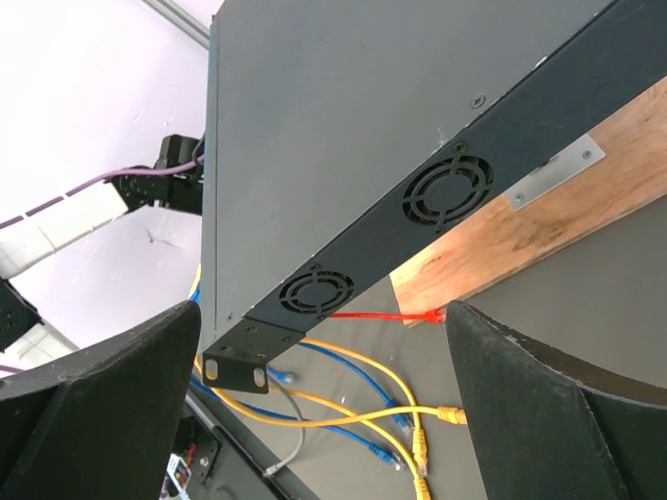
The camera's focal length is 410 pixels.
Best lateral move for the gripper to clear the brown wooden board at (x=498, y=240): left.
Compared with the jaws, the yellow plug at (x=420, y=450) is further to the right in the image.
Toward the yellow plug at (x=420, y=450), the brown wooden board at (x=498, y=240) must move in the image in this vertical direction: down.
